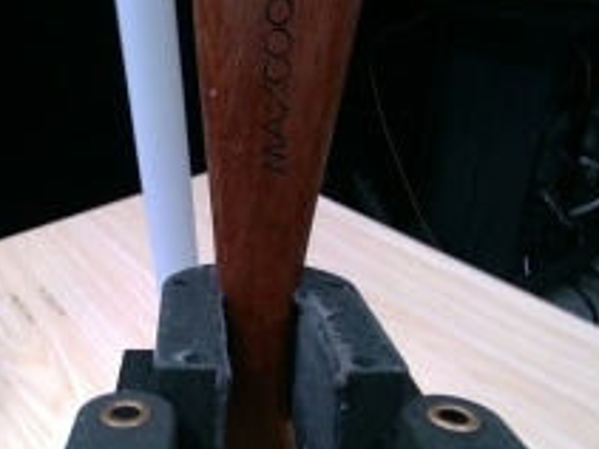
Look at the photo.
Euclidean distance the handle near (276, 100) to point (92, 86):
3.7 ft
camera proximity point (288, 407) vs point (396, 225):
point (288, 407)
